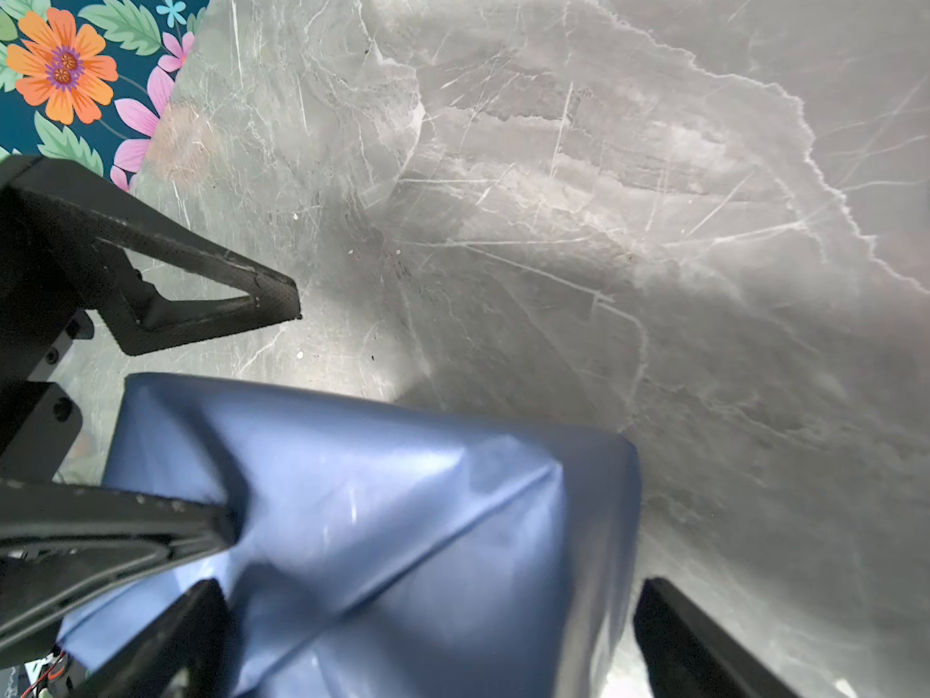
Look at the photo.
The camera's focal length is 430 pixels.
- Q: lateral offset of the paper near (x=386, y=515) from the end effector's fingertips. In inches, please. Tell me briefly.
- 0.3 in to the left, roughly.
- Along the gripper's own up/down axis, how far is the paper near (x=386, y=515) from the gripper's pointing line (inches)? Tell me briefly.
- 1.1 in up in the tool frame.
- Guess how far the paper near (x=386, y=515) is from the lens. In inches, please. Answer in a sentence.
- The camera is 3.0 in from the paper near (x=386, y=515).
